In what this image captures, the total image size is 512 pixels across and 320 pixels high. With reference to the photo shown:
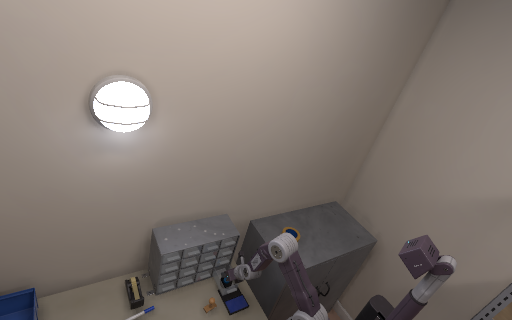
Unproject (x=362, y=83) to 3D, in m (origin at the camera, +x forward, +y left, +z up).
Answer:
(1.603, -0.598, 0.429)

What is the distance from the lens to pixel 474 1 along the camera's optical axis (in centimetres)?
149.6

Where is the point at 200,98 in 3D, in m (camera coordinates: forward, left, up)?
(1.144, 0.222, 0.246)

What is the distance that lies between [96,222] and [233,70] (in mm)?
866

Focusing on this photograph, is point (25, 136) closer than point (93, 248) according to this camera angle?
Yes

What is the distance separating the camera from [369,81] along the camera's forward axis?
1.62m

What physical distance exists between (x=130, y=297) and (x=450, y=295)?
1781 millimetres

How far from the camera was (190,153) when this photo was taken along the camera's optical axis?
4.170ft

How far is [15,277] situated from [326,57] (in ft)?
5.42

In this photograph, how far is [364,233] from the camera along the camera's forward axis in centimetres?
198.2

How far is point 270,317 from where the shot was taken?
1.73 meters

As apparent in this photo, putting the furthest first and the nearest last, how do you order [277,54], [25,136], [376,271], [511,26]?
1. [376,271]
2. [511,26]
3. [277,54]
4. [25,136]

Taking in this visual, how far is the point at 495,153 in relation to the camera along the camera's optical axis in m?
1.47

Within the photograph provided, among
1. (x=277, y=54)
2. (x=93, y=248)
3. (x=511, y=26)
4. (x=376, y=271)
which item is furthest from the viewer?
(x=376, y=271)

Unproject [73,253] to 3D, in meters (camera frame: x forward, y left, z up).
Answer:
(1.253, 0.800, -0.410)

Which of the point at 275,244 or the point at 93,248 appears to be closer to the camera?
the point at 275,244

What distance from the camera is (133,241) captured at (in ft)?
4.57

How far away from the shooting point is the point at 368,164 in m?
2.09

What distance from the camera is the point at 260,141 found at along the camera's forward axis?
145.1cm

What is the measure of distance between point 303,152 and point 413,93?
2.638 feet

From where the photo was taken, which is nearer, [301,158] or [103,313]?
[103,313]

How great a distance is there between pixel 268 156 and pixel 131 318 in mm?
988

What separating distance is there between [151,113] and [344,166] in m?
1.40
